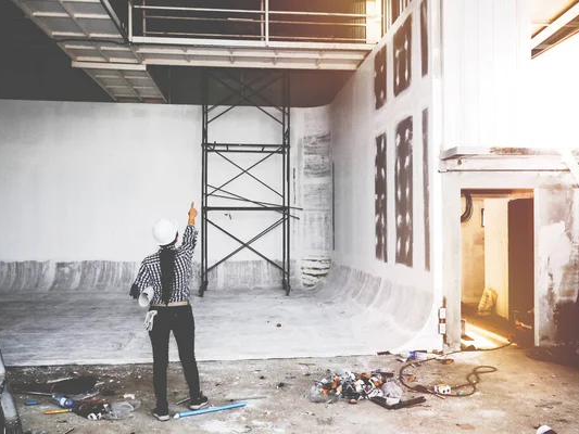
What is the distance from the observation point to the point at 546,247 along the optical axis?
6671 mm

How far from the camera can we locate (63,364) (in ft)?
20.2

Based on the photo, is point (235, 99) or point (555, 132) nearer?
point (555, 132)

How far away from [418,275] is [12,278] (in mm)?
10603

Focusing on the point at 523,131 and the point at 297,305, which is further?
the point at 297,305

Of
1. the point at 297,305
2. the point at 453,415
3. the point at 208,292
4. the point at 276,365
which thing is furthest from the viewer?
the point at 208,292

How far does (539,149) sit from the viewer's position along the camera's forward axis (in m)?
5.95

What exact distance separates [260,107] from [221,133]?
1283mm

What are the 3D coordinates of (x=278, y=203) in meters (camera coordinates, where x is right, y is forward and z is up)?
(-0.29, 13.09, 0.37)

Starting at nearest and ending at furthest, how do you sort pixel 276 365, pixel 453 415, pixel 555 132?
1. pixel 453 415
2. pixel 276 365
3. pixel 555 132

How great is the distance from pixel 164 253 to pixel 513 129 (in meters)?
4.91

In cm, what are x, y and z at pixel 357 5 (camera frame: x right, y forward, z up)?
(171, 1185, 527)

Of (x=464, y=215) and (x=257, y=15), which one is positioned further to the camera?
(x=257, y=15)

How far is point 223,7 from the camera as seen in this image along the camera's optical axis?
13.7 metres

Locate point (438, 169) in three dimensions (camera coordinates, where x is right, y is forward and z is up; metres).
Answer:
(2.04, 6.48, 0.65)

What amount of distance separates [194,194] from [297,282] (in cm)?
363

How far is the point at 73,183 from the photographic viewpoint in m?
12.8

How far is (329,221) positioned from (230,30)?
6.22m

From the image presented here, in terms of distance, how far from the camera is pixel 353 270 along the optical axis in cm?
1062

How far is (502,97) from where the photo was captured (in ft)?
21.2

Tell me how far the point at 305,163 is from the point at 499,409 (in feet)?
31.0

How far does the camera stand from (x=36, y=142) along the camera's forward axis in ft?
41.9

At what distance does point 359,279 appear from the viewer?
10084 mm
